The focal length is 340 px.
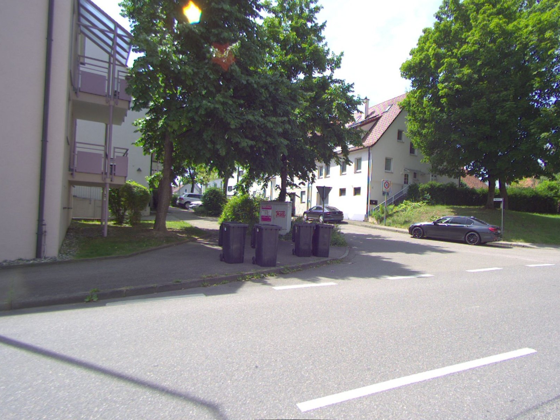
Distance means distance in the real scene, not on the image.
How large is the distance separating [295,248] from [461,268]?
191 inches

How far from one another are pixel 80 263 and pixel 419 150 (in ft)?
84.7

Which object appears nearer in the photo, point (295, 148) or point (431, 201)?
point (295, 148)

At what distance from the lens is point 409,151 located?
32.3 m

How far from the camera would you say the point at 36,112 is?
8.94m

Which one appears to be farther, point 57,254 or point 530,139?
point 530,139

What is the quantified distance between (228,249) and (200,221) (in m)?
10.3

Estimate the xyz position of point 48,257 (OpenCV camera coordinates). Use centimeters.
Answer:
(-551, 110, 848)

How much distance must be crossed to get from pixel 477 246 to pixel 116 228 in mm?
15475

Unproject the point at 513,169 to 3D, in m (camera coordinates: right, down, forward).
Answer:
(15.86, -2.61, 22.67)

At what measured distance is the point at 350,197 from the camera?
105ft

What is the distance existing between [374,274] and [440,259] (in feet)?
14.7

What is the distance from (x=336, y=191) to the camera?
34255 mm

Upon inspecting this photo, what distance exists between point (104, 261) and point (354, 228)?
1716 cm

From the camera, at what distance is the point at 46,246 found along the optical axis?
9.09 m

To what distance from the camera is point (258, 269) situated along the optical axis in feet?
26.7

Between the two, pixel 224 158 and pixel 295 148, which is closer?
pixel 224 158

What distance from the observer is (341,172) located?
1324 inches

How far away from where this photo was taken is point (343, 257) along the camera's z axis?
11.4m

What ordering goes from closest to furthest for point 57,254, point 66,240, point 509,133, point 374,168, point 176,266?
point 176,266 → point 57,254 → point 66,240 → point 509,133 → point 374,168

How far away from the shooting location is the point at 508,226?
2183cm

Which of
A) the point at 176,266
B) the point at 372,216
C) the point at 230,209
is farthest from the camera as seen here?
the point at 372,216

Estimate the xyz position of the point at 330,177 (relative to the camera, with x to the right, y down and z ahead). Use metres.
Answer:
(5.21, -3.25, 35.36)
